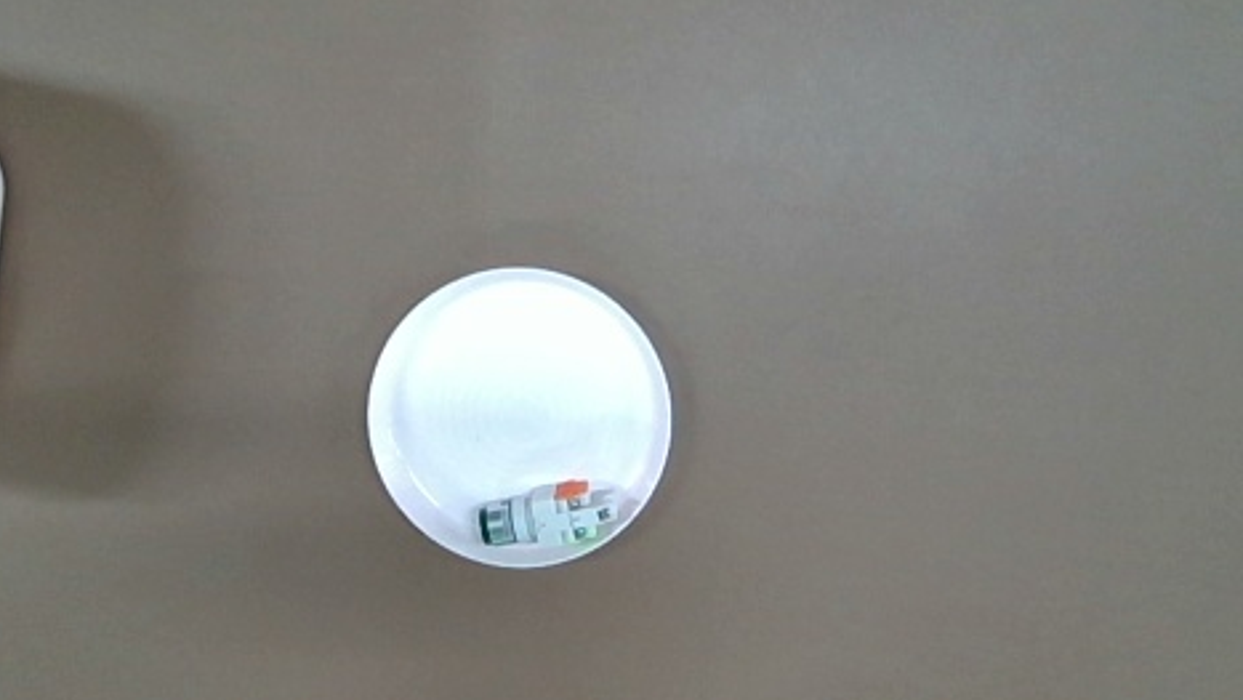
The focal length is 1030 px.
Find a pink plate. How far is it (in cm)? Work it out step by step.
Position in the image: (520, 413)
Edge pixels: (368, 419), (672, 419)
Size in the image = 672 - 368 = 304 px
Real size: about 18.6 cm
Depth = focal length * real size / size in the image = 1030 * 18.6 / 304 = 63.0 cm
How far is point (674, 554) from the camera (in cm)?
65.1
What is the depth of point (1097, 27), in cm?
61.0
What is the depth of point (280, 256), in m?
0.636
